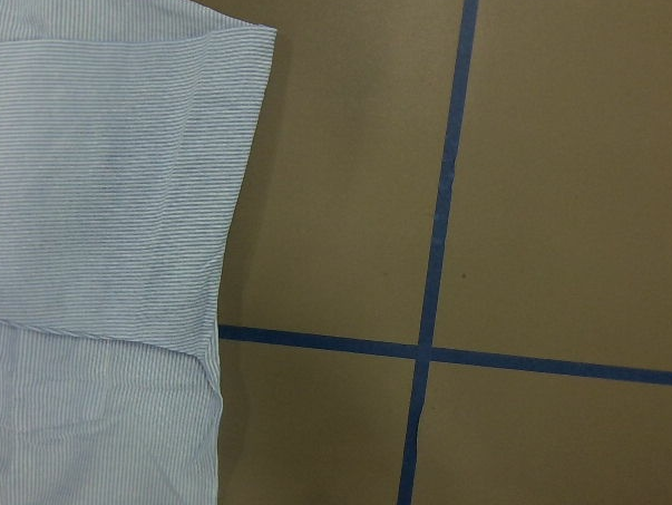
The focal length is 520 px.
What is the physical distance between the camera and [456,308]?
0.36m

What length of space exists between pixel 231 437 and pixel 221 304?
9.2 cm

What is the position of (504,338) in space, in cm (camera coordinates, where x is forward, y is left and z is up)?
(35.9, -11.7, -6.0)

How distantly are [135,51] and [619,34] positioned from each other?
1.066 feet

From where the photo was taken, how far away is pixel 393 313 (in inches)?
13.94

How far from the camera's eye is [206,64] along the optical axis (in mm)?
334

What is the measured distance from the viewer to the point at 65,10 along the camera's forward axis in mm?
331

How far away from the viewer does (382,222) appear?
1.151 feet

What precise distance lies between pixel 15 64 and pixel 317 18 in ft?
0.65

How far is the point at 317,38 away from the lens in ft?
1.12

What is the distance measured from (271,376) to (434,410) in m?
0.12

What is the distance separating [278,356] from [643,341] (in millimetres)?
257

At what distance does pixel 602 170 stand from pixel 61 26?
1.222 feet

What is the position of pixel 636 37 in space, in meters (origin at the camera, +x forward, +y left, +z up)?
(0.353, -0.206, 0.147)

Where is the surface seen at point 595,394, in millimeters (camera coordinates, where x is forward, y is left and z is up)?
(364, -183, -100)

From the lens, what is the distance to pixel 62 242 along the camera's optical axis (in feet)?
1.10

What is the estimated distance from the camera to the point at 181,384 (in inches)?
13.62

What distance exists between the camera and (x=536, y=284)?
14.09 inches
